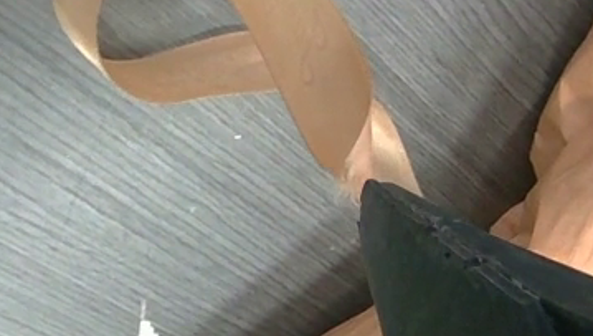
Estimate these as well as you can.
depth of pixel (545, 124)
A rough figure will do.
About 30 cm.
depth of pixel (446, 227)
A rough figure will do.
About 12 cm.
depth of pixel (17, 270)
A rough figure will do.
About 23 cm.
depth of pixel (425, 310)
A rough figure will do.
About 12 cm.
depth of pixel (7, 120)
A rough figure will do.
About 21 cm.
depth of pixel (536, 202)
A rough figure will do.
About 29 cm.
